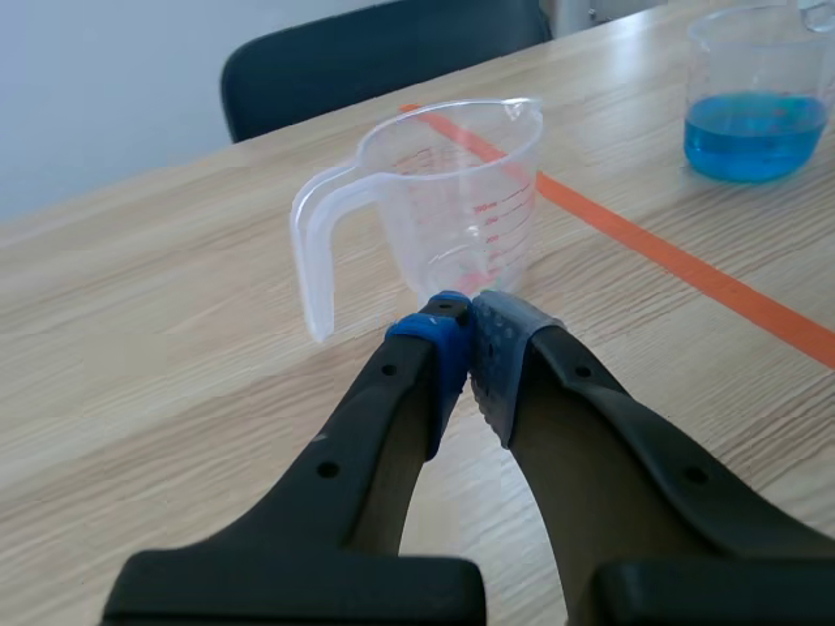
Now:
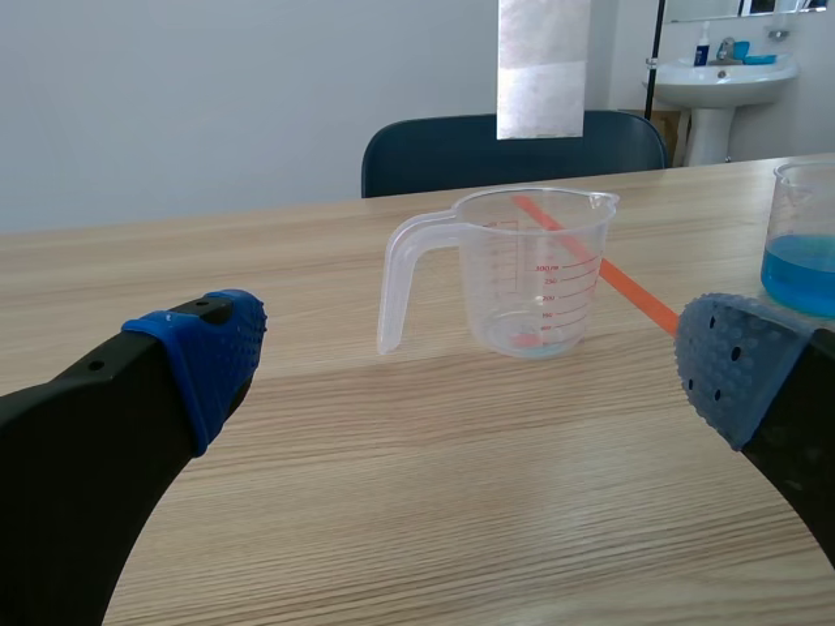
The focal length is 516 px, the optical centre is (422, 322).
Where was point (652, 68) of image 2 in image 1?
out of view
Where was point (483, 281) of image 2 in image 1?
[413, 234]
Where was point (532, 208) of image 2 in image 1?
[447, 128]
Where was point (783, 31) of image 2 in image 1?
out of view
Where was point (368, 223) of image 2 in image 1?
[249, 175]
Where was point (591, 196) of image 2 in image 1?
[508, 104]
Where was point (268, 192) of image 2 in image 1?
[116, 154]
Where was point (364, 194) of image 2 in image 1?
[235, 139]
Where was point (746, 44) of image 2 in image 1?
out of view
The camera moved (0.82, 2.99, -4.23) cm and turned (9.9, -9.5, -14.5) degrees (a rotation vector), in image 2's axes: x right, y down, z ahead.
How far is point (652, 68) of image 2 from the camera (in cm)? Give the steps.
In image 1: out of view, so can't triangulate
Estimated depth ≈ 204.9 cm
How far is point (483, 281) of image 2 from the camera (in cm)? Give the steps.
In image 1: (413, 234)
Lens distortion: small
Without the rotation = (413, 234) rotated by (-9.9, 9.5, 14.5) degrees = (509, 334)
Disparity in y = 334 - 281 = 53 px
Pixels from centre = 334 - 322 = 12 px
Depth = (focal length × move down - pixels from centre × move ahead) / disparity = (516 × 2.99 - 12 × (-4.23)) / 53 = (1542.84 - (-50.76)) / 53 = 1593.6 / 53 = 30.1 cm
